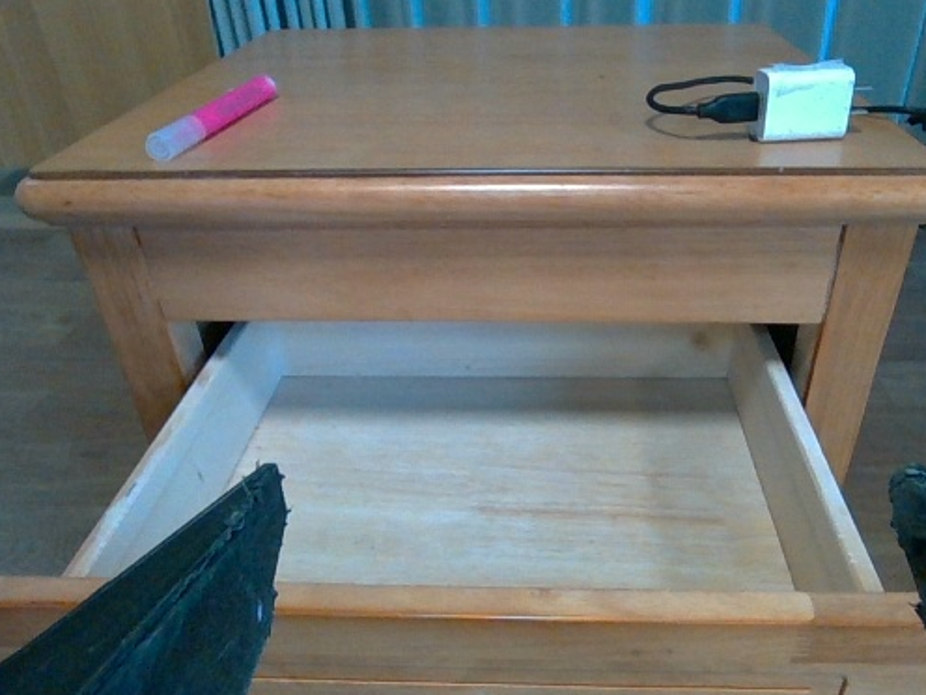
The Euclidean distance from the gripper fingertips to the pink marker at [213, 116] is 39.7 cm.
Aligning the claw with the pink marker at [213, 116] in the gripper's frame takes 18.4 cm left and 4.4 cm down.
